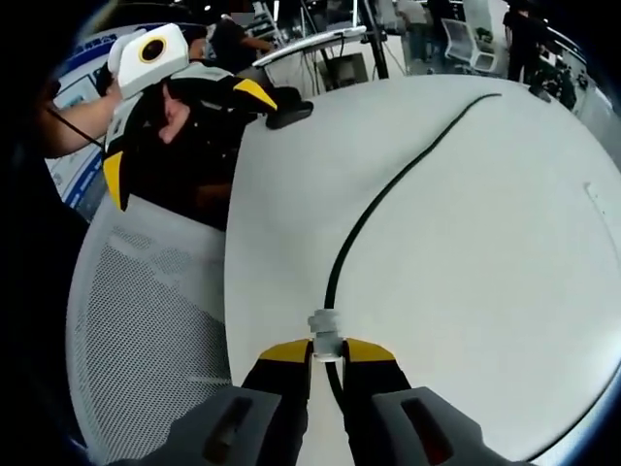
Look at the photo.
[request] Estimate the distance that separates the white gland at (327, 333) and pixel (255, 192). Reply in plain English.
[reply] In the real scene, the white gland at (327, 333) and pixel (255, 192) are separated by 21.5 centimeters, point to point.
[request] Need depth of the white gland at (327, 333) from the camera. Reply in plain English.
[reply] The distance between the lens and the white gland at (327, 333) is 10.9 centimeters.
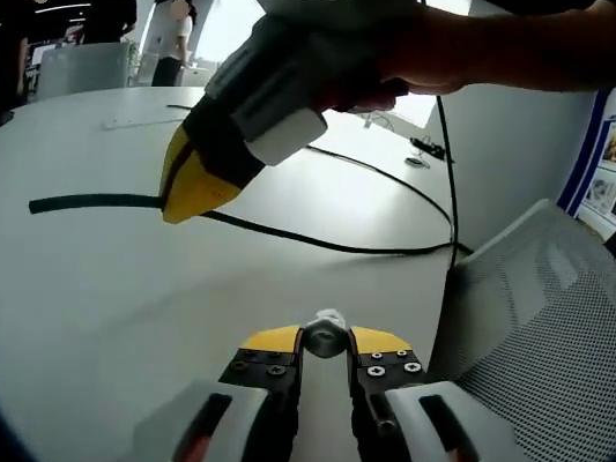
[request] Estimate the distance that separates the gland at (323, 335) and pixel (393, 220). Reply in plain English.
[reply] In the real scene, the gland at (323, 335) and pixel (393, 220) are separated by 27.1 centimeters, point to point.
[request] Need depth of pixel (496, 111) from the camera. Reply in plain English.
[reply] The distance between the lens and pixel (496, 111) is 148.0 centimeters.
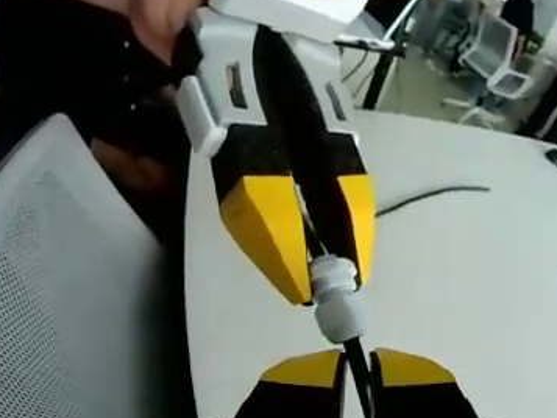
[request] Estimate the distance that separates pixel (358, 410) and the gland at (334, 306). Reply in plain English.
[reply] In the real scene, pixel (358, 410) and the gland at (334, 306) are separated by 21.2 centimeters, point to point.
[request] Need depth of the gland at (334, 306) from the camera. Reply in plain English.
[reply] The distance between the lens and the gland at (334, 306) is 11.0 centimeters.
